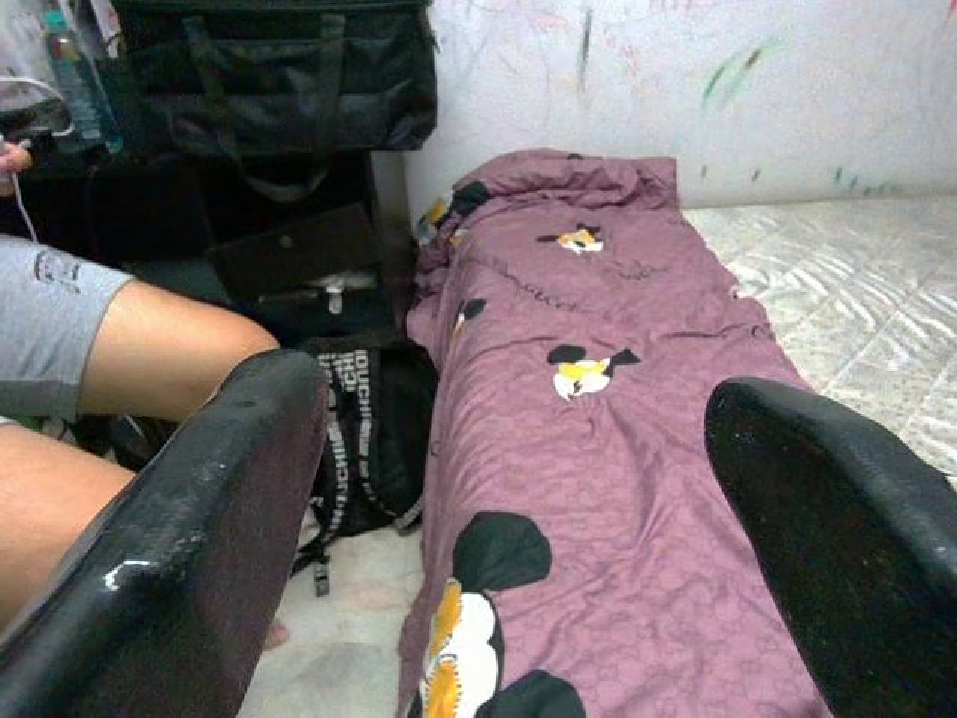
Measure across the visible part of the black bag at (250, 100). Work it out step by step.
Real size ≈ 44.0 cm
Endpoints: (141, 100), (435, 100)
Size in the image = 435 − 141 = 294 px
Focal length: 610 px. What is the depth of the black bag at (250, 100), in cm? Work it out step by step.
Depth = focal length × real size ÷ size in the image = 610 × 44.0 ÷ 294 = 91.3 cm
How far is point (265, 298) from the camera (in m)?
1.100
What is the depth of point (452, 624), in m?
0.520
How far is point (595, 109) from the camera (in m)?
1.292
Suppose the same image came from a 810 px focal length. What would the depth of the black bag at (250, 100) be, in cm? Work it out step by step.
Depth = focal length × real size ÷ size in the image = 810 × 44.0 ÷ 294 = 121.2 cm
